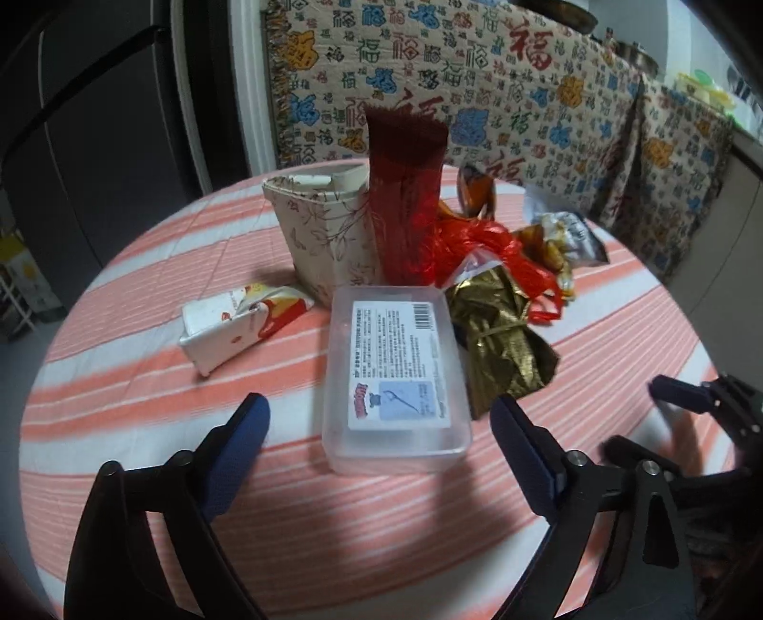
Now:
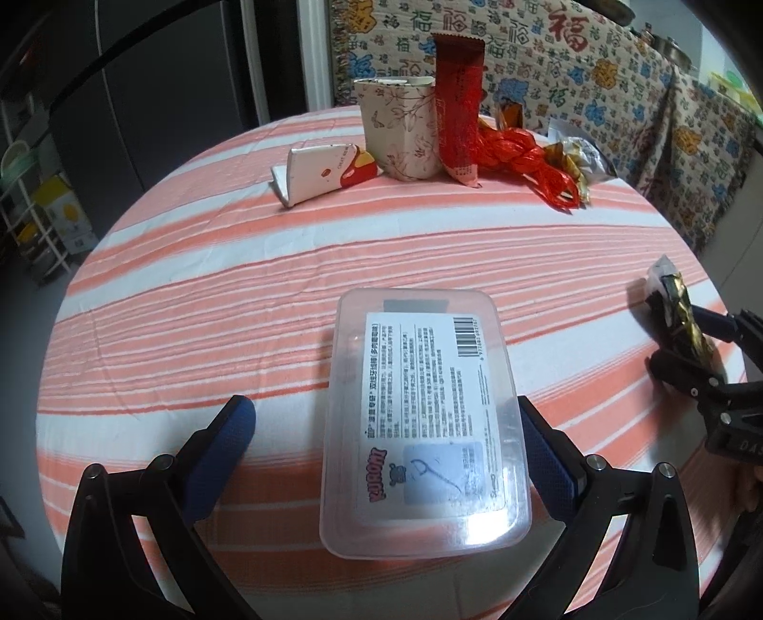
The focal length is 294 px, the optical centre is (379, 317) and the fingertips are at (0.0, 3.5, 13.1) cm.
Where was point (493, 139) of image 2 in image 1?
[455, 242]
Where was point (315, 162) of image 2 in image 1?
[216, 341]
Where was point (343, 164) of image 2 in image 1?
[255, 327]
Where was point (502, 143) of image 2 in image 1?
[467, 245]
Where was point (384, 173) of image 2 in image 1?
[316, 304]
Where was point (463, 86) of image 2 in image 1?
[411, 201]
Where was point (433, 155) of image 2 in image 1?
[375, 278]
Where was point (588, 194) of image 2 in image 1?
[571, 286]
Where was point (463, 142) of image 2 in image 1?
[414, 267]
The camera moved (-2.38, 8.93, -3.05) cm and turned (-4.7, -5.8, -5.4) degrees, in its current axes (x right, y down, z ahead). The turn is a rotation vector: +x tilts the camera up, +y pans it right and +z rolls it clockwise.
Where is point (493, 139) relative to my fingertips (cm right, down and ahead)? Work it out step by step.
Match in image 1: (455, 242)
Lens distortion: too large to triangulate
Depth by eye ≈ 19.6 cm
Right of the camera ≈ 9.3 cm
Down from the camera ≈ -14.5 cm
Offset = (right, down, depth) − fingertips = (9.3, -14.5, 19.6) − (0.0, 3.5, 13.1) = (9.3, -18.0, 6.5) cm
Between the fingers? no
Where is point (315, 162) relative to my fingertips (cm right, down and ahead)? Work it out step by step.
Match in image 1: (216, 341)
Lens distortion: too large to triangulate
Depth by eye ≈ 16.2 cm
Right of the camera ≈ -4.0 cm
Down from the camera ≈ -9.6 cm
Offset = (right, down, depth) − fingertips = (-4.0, -9.6, 16.2) − (0.0, 3.5, 13.1) = (-4.0, -13.1, 3.1) cm
Between the fingers? no
